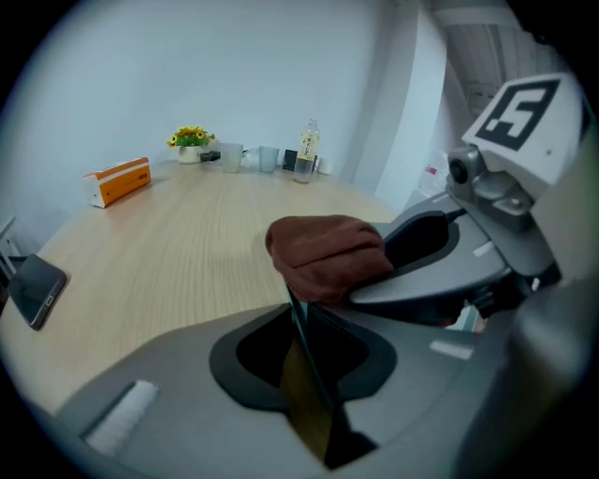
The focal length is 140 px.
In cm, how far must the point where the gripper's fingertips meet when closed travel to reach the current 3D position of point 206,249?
12.7

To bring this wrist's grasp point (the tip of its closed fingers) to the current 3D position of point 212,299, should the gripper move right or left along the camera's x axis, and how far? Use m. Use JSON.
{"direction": "left", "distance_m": 0.081}

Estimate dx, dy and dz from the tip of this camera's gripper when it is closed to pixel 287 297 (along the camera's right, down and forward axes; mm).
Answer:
(-18, 2, 13)

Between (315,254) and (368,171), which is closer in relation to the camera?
(315,254)

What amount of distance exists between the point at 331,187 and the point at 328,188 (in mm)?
35

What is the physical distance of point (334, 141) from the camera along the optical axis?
0.867m

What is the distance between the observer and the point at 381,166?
0.869 m

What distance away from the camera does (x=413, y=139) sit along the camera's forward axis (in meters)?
0.759

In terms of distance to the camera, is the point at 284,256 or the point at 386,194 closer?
the point at 284,256

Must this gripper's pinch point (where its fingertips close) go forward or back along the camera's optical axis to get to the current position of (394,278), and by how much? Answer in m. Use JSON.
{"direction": "back", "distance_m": 0.035}

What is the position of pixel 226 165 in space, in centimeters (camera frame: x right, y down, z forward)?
(-24.2, -23.8, 41.5)

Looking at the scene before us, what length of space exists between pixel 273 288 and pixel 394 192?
124.4cm

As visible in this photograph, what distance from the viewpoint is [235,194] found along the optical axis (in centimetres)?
29.3

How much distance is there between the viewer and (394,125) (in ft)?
2.316

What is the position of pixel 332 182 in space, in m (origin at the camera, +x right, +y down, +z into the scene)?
(0.158, -0.251, 0.634)

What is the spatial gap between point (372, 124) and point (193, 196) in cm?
125.3

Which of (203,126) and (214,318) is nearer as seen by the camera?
(214,318)

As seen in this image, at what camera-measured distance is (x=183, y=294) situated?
0.098 metres

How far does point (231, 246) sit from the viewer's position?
0.525ft

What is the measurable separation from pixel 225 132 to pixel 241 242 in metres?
0.786

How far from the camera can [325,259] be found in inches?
3.64

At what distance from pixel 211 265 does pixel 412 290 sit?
6.57 inches

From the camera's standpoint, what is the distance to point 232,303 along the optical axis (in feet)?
0.346

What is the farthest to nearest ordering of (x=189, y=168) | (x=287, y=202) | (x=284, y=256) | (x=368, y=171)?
(x=368, y=171) > (x=189, y=168) > (x=287, y=202) > (x=284, y=256)

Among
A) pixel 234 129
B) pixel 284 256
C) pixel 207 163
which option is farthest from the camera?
pixel 234 129

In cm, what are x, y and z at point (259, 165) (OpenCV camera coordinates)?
(-15.6, -28.1, 51.3)

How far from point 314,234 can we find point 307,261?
2.0 centimetres
